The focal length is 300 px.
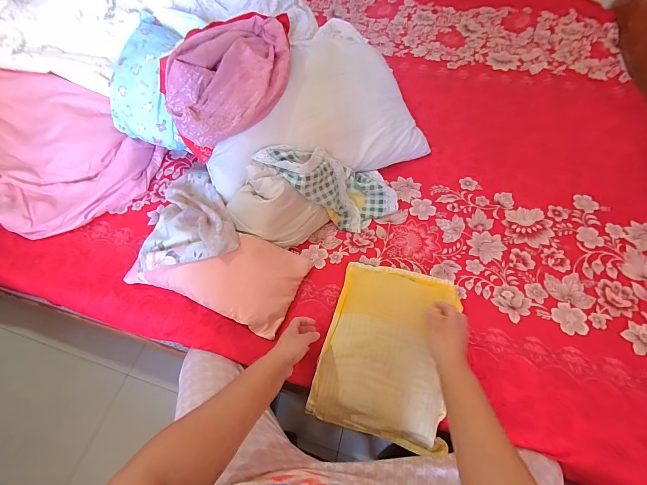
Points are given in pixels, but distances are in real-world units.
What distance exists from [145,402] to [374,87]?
1310mm

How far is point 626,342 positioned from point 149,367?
138.1cm

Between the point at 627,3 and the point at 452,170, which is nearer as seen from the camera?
the point at 452,170

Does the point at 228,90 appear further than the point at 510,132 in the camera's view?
No

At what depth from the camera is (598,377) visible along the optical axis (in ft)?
2.006

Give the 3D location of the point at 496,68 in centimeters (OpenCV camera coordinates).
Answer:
(64.5, -64.7, 116.4)

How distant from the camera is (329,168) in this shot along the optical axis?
774 mm

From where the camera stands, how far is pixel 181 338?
66.5cm

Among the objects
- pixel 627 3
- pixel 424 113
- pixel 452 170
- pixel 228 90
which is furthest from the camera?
pixel 627 3

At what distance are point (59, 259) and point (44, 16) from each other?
2.123ft

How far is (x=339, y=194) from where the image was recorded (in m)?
0.846

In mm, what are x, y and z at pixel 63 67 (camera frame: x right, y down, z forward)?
(-706, -474, 815)

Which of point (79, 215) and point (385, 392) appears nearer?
point (385, 392)

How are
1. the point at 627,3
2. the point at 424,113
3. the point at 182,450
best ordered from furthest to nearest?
the point at 627,3 > the point at 424,113 > the point at 182,450

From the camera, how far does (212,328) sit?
66.9cm

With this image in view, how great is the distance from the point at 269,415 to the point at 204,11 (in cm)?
115.9

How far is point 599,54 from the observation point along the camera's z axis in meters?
1.148

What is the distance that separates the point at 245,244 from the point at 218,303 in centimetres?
14.2

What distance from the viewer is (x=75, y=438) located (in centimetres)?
100.3

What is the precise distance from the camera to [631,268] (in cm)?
72.7

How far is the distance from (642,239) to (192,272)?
107.6 cm

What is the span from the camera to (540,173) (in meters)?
0.880

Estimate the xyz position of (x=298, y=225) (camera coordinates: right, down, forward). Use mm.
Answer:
(-63, -42, 758)
